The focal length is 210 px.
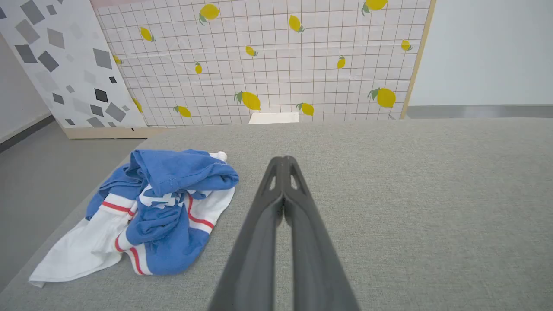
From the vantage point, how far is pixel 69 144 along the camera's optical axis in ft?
3.755

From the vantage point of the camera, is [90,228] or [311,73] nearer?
[90,228]

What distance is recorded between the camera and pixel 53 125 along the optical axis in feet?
4.474

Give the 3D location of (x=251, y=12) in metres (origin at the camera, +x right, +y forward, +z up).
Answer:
(-0.086, 0.745, 0.480)

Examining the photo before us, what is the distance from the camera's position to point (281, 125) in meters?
0.450

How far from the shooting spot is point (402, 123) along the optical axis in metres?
0.418

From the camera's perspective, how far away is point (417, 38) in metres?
0.747

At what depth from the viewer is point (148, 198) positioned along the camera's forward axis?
20.8 centimetres

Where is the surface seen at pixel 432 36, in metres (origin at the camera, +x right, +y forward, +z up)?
(0.686, 0.894, 0.480)

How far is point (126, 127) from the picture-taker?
1076mm

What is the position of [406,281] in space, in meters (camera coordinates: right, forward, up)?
(0.120, 0.187, -0.125)

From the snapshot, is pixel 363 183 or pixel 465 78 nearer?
pixel 363 183

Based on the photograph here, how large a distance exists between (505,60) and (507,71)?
6.2cm

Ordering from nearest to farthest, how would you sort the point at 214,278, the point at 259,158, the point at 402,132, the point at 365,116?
the point at 214,278
the point at 259,158
the point at 402,132
the point at 365,116

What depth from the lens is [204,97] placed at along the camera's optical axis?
0.950 meters

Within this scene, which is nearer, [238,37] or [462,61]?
[238,37]

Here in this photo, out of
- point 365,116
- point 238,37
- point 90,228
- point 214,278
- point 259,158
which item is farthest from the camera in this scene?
point 365,116

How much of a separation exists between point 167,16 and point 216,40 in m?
0.192

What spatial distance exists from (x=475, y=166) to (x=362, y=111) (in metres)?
0.667

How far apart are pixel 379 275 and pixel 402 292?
0.021 metres

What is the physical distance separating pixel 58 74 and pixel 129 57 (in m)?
0.403

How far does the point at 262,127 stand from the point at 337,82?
549 millimetres

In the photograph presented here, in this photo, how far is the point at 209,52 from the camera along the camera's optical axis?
2.737ft
